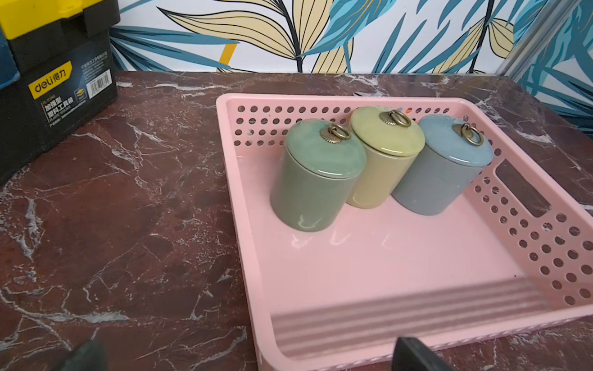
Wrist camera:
What's the length of the vector from the point at x=115, y=365 to the pink basket at pixel x=283, y=366?
Answer:
approximately 0.139 m
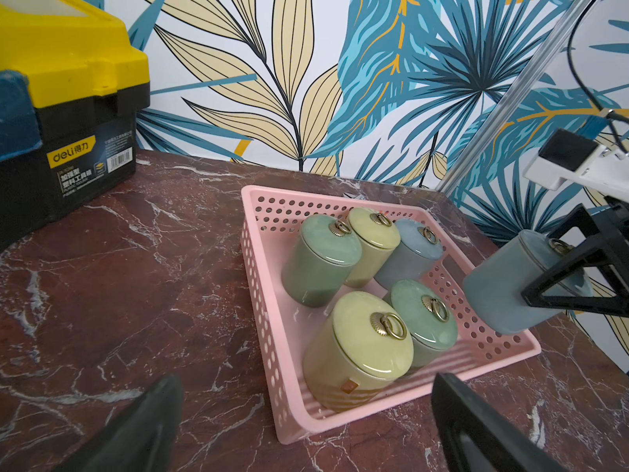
What's the length of the vector from the blue-grey tea canister at pixel x=498, y=286 to the point at x=103, y=43?
Answer:
approximately 0.475 m
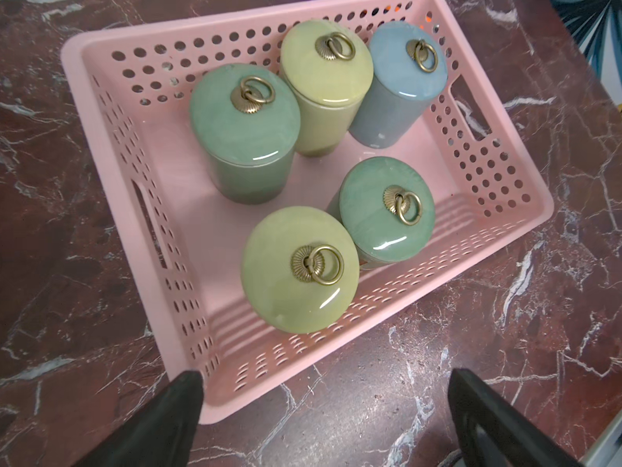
What's the length of the vector from the point at x=530, y=73 to the pale yellow canister at pixel x=299, y=268?
Answer:
approximately 0.495 m
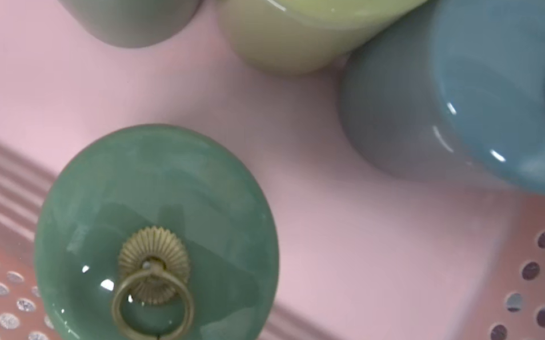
What's the length of the vector from the point at x=200, y=298 to the point at x=283, y=316?
Answer:
approximately 0.110 m
